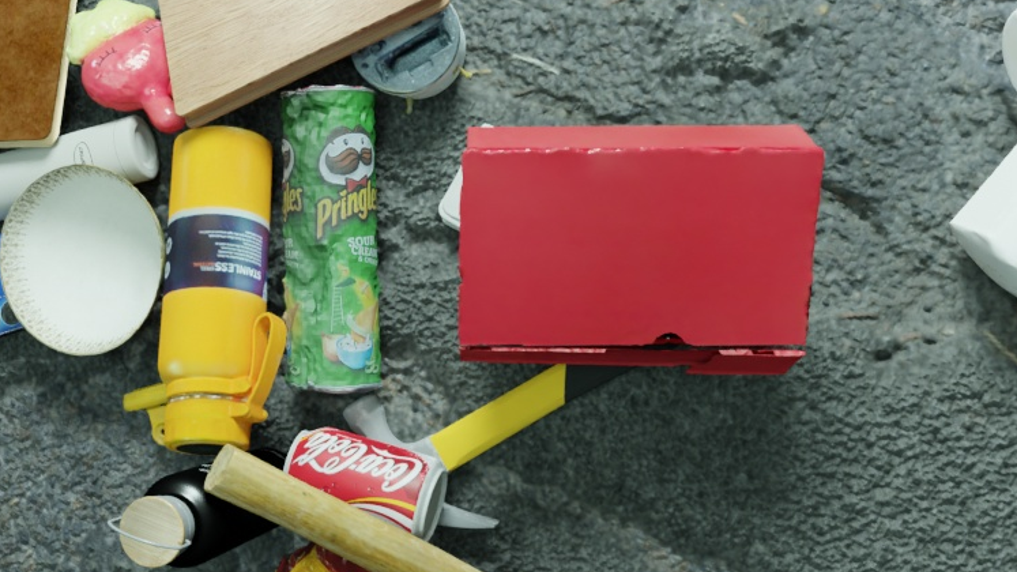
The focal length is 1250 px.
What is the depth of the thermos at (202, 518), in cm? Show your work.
Opposite edges: (109, 521), (275, 526)
True size across the view ~ 11.2 cm
Size in the image = sqrt((275 - 109)**2 + (526 - 521)**2) = 166 px
Depth = focal length * true size / size in the image = 1250 * 11.2 / 166 = 84.3 cm
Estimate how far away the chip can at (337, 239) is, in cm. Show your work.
Opposite edges: (327, 85), (331, 393)
True size across the view ~ 22.6 cm
Size in the image = sqrt((331 - 327)**2 + (393 - 85)**2) = 308 px
Depth = focal length * true size / size in the image = 1250 * 22.6 / 308 = 91.7 cm
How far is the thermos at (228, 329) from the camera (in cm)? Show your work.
Opposite edges: (222, 126), (222, 444)
True size across the view ~ 22.9 cm
Size in the image = 444 - 126 = 318 px
Depth = focal length * true size / size in the image = 1250 * 22.9 / 318 = 90.0 cm
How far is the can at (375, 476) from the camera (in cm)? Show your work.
Opposite edges: (295, 437), (441, 504)
True size across the view ~ 11.2 cm
Size in the image = sqrt((441 - 295)**2 + (504 - 437)**2) = 161 px
Depth = focal length * true size / size in the image = 1250 * 11.2 / 161 = 87.0 cm
